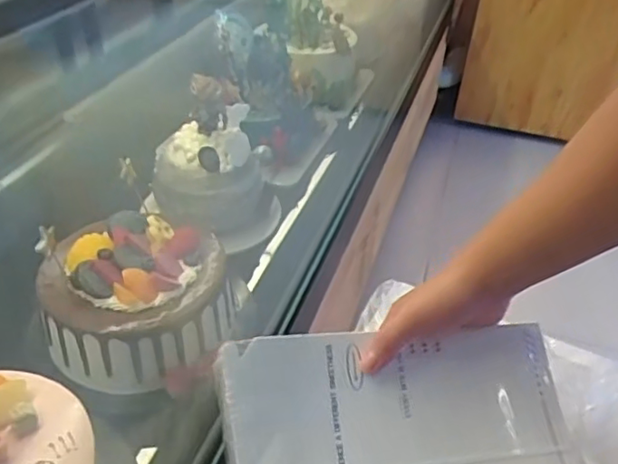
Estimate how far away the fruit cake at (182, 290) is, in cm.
63.2
